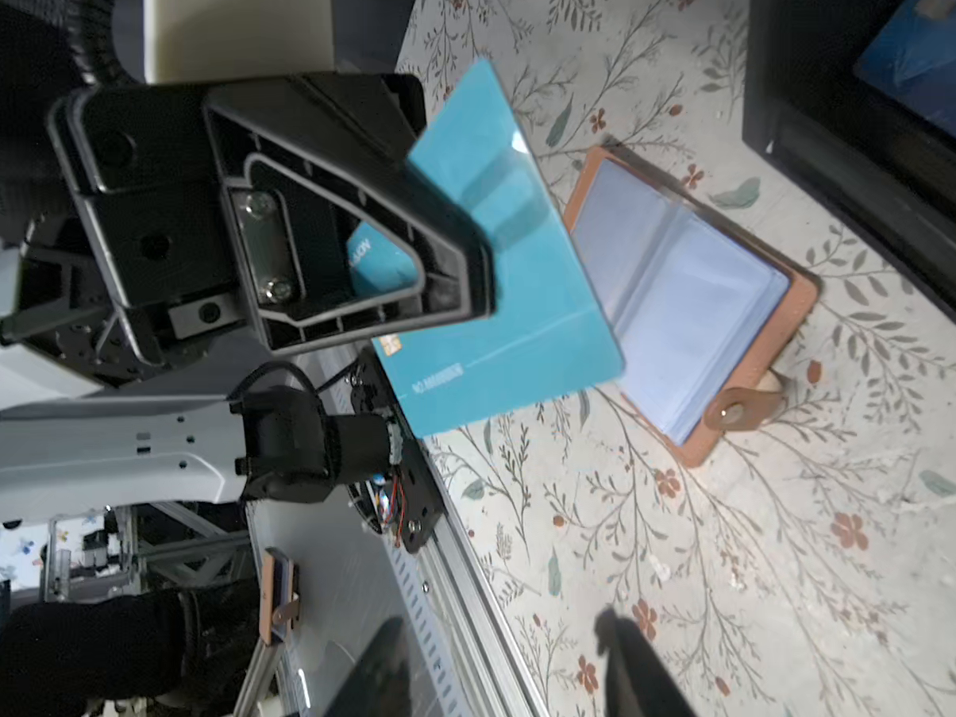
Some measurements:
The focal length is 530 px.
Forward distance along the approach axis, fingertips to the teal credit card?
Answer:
About 4.3 centimeters.
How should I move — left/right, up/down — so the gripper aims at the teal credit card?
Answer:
1.2 centimeters left / 3.0 centimeters up.
